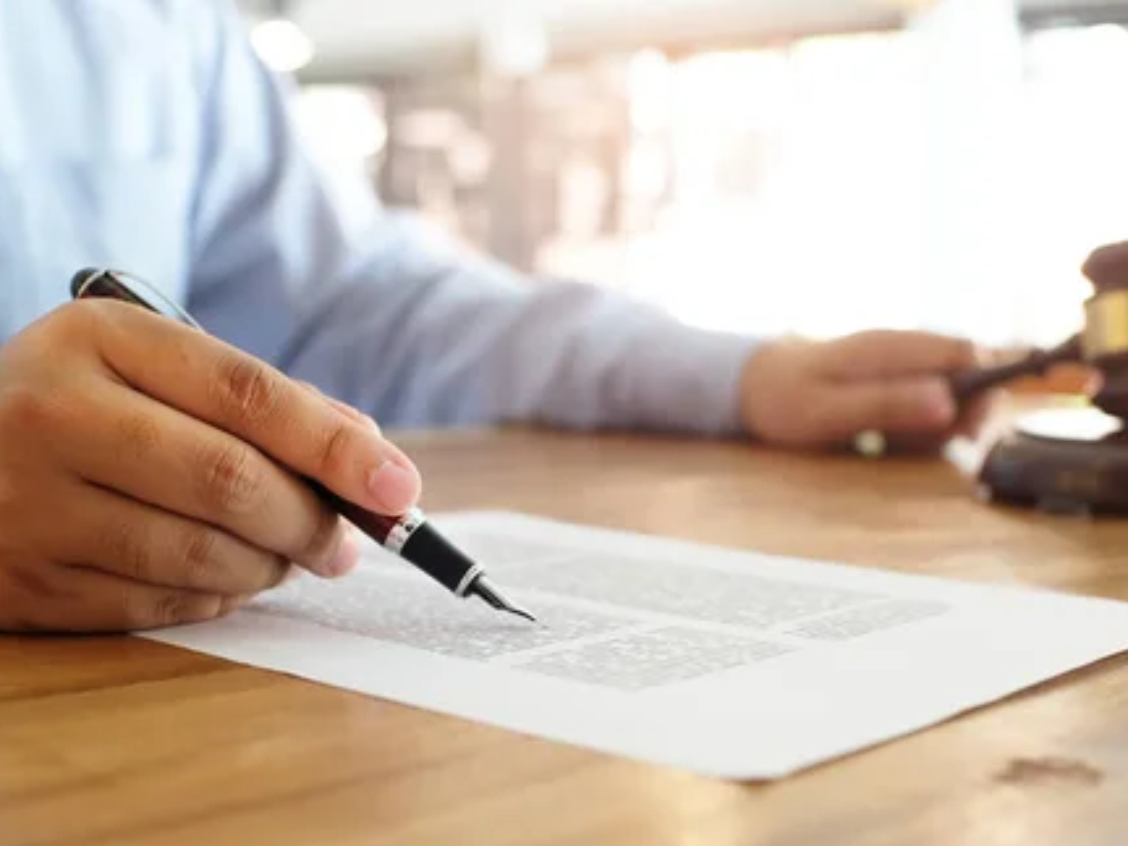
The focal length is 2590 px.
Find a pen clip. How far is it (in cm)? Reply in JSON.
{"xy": [129, 292], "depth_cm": 72.6}
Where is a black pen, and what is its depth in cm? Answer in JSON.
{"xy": [375, 527], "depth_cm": 68.4}
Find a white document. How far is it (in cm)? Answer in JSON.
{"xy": [673, 648], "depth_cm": 65.1}
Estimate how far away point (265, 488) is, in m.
0.664
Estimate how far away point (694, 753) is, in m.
0.566
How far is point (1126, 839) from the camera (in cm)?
52.2
